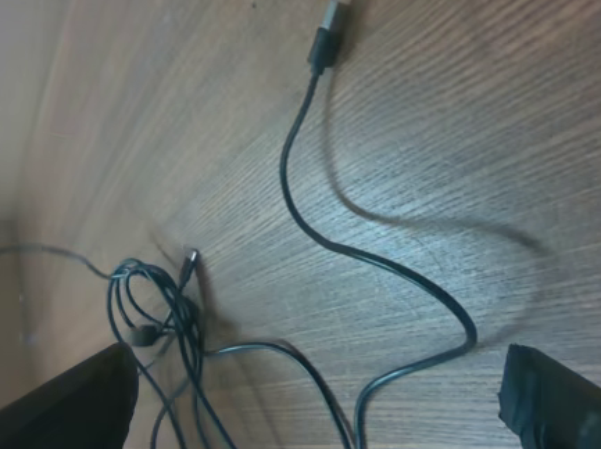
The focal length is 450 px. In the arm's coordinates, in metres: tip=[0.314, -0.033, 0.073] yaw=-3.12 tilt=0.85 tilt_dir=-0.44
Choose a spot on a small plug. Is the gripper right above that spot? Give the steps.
Small plug: at (328, 36)
Spot straight below the gripper: (505, 289)
Gap right in the image ≈ -0.080 m
Gap up in the image ≈ 0.099 m
Image right, in the arm's axes = (cos(yaw), sin(yaw)) = (cos(-3.12), sin(-3.12)) = (-1.000, -0.022)
Image up, in the arm's axes = (-sin(yaw), cos(yaw)) = (0.022, -1.000)
Move = gap right * image right + gap up * image up = -0.080 * (-1.000, -0.022) + 0.099 * (0.022, -1.000) = (0.082, -0.097) m
Target = tip + move = (0.314, -0.033) + (0.082, -0.097) = (0.396, -0.130) m
Length of the move = sqrt(0.082^2 + (-0.097)^2) = 0.127 m
Lined up (within 0.02 m)? 0.127 >= 0.02, so no
